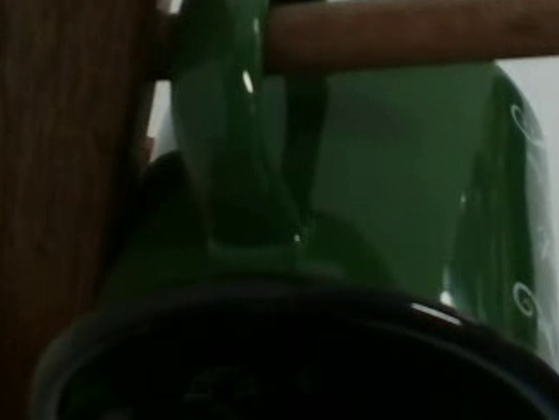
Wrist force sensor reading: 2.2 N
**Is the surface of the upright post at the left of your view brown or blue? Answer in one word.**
Brown

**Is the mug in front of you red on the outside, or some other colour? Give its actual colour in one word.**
Green

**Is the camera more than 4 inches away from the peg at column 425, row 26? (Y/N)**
Y

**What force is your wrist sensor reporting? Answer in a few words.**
2.2 N

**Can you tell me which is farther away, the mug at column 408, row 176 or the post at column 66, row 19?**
The mug

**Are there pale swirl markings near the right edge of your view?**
Yes, there are pale swirls near the right edge.

